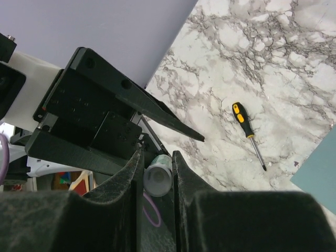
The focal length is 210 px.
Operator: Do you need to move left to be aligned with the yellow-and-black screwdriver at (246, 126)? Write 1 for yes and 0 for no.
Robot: 0
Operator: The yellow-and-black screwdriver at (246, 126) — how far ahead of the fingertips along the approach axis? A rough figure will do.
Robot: The yellow-and-black screwdriver at (246, 126): 8 inches.
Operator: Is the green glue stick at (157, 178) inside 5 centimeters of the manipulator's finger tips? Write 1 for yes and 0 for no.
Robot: 1
